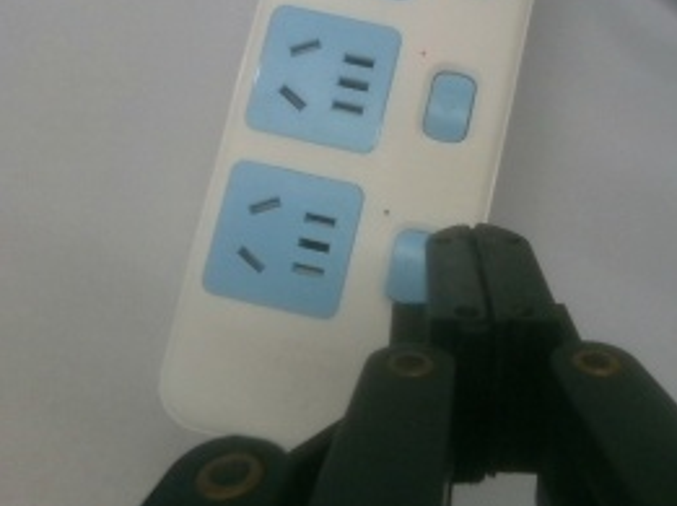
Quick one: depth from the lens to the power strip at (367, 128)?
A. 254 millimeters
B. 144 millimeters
B
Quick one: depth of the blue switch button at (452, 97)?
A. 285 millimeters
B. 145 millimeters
B
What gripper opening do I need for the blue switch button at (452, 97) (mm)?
11 millimeters.
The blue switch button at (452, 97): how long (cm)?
1.9 centimeters.
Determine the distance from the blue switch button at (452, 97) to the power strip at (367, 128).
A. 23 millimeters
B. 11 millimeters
A
